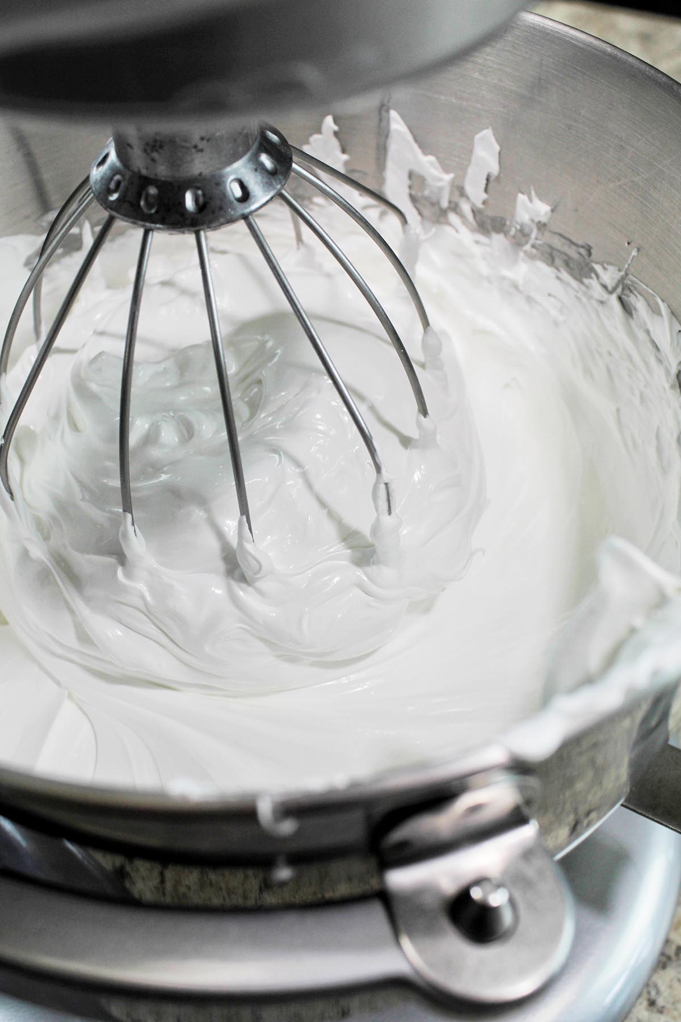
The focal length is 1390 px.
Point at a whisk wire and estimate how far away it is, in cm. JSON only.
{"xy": [223, 377], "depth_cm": 39.3}
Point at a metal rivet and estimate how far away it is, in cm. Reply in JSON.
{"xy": [483, 910], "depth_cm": 30.4}
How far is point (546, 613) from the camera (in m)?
0.50
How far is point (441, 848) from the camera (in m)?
0.32
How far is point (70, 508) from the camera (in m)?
0.50
